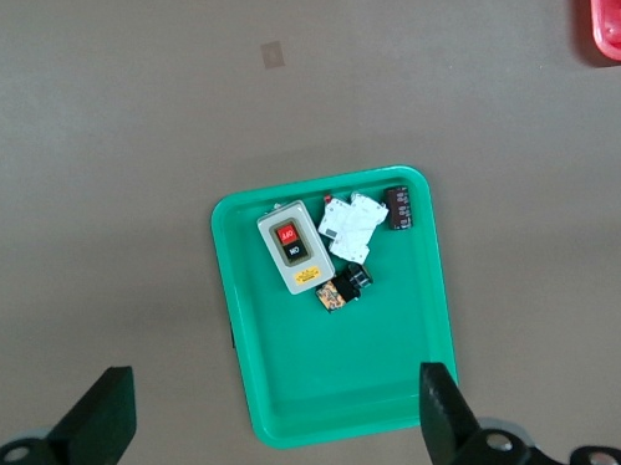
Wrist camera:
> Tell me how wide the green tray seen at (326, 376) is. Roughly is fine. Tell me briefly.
Somewhere near 27 cm.
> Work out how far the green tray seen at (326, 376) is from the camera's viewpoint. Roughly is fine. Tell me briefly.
The green tray seen at (326, 376) sits about 63 cm away.
